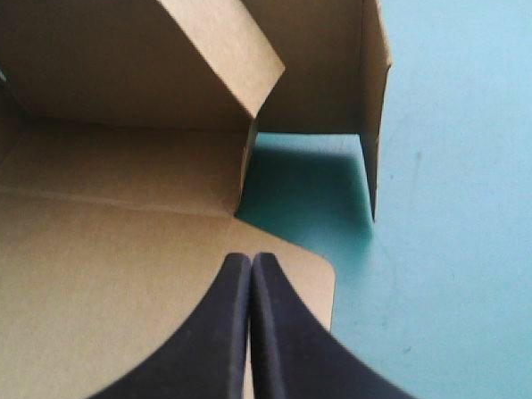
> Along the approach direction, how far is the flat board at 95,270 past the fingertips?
232 millimetres.
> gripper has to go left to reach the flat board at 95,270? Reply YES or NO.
YES.
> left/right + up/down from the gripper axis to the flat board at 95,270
Left: 134 millimetres; down: 150 millimetres.
